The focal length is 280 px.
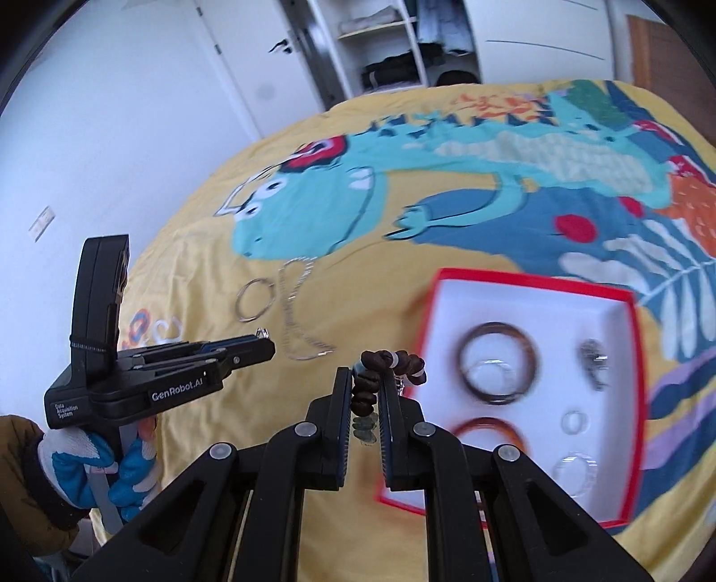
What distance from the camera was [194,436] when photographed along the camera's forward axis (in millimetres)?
265

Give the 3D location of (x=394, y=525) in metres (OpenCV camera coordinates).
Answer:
(0.024, 0.175, 0.167)

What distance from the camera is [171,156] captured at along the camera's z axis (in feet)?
4.319

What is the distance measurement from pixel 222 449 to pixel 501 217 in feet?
1.171

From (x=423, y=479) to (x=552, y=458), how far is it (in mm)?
179

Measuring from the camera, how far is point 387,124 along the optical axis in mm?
571

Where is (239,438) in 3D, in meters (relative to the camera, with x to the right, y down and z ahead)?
(-0.135, 0.145, 0.252)

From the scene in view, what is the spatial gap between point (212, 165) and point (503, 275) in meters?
2.177

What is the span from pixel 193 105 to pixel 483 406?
2.348 m

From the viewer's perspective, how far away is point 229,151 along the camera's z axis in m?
1.780

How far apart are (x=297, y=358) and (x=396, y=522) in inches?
7.62

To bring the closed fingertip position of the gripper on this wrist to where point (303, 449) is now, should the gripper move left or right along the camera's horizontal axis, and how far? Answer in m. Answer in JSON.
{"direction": "left", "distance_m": 0.019}

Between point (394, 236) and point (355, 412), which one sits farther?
point (394, 236)

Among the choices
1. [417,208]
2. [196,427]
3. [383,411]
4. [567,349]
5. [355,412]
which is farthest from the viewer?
[417,208]

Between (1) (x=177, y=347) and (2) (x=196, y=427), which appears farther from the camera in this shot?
(2) (x=196, y=427)

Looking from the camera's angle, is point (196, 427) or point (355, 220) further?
point (355, 220)

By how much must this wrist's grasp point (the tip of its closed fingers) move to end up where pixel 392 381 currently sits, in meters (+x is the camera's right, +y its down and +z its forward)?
(0.010, -0.006, -0.020)

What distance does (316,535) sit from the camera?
0.174 meters

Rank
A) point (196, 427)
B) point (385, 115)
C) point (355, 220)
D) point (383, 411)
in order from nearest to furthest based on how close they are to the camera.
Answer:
point (383, 411) < point (196, 427) < point (355, 220) < point (385, 115)

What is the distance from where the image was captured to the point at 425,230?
0.335 meters

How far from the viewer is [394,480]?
0.219 feet

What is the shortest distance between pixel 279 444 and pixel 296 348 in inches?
9.14

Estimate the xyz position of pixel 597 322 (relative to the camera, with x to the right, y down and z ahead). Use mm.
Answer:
(230, 17, 199)

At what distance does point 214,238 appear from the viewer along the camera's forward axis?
20.11 inches

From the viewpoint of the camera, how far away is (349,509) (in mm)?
184

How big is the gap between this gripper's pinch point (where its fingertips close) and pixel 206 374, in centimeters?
8.9

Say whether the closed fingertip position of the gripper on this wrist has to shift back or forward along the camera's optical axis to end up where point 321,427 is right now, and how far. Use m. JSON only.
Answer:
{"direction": "back", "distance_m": 0.047}
